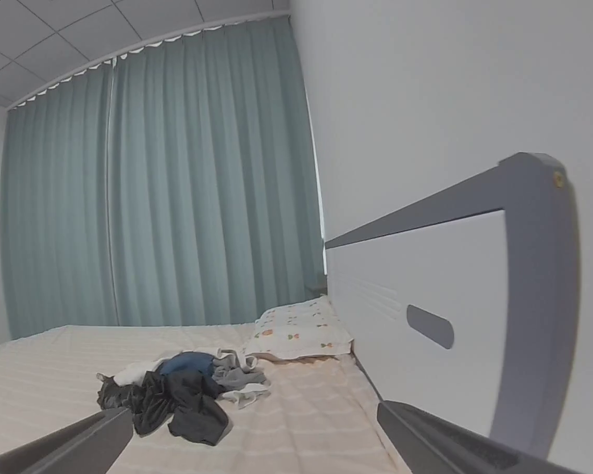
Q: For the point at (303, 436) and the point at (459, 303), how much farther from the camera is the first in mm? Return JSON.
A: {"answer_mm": 181}
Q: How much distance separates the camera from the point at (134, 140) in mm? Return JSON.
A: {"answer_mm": 1953}
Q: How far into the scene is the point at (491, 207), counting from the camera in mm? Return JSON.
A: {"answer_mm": 252}
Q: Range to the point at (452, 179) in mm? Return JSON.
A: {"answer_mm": 324}
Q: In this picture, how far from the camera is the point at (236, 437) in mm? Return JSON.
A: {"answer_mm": 478}
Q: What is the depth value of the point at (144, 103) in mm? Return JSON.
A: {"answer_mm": 1975}
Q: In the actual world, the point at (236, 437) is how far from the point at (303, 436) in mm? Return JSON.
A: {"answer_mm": 148}
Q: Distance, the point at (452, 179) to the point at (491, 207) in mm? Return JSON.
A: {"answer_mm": 83}
